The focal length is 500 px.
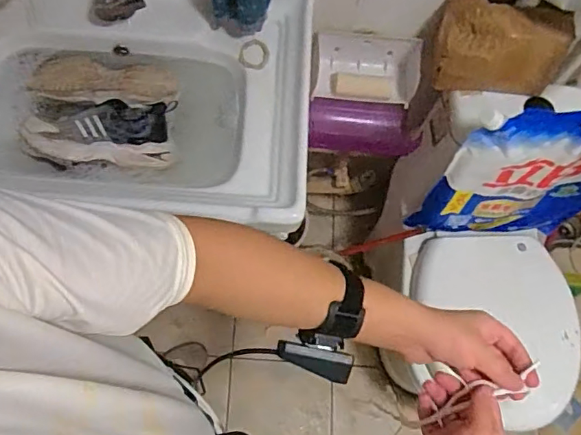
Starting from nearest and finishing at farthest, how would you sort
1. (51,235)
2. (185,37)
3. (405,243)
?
(51,235) < (185,37) < (405,243)

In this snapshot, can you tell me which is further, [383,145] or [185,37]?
[383,145]

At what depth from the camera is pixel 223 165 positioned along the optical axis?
0.87 metres

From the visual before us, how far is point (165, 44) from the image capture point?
2.998 ft

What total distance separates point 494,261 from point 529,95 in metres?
0.37

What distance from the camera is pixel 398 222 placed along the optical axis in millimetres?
1458

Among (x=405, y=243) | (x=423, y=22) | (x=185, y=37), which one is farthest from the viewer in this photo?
(x=405, y=243)

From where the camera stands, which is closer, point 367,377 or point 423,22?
point 423,22

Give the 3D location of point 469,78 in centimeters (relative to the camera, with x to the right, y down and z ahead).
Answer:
(33.2, -26.0, 98.4)

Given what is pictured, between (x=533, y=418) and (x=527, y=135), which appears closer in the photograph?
(x=527, y=135)

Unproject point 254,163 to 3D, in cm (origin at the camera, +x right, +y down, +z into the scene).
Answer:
(-6.2, -9.2, 85.9)

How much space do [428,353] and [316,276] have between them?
0.14 metres

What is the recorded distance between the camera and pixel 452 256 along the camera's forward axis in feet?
3.88

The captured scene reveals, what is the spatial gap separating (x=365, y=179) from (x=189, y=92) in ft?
2.13

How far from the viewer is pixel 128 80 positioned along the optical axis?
87.2 centimetres

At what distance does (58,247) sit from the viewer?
0.994 feet

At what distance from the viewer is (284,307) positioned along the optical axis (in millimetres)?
437

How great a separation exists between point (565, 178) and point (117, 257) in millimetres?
962

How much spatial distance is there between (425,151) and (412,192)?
12.6cm

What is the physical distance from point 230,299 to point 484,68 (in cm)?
74.3

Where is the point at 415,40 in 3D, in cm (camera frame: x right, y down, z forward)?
(25.2, -35.9, 105.7)

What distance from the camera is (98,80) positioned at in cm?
86.4

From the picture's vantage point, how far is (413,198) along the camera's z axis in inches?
55.46
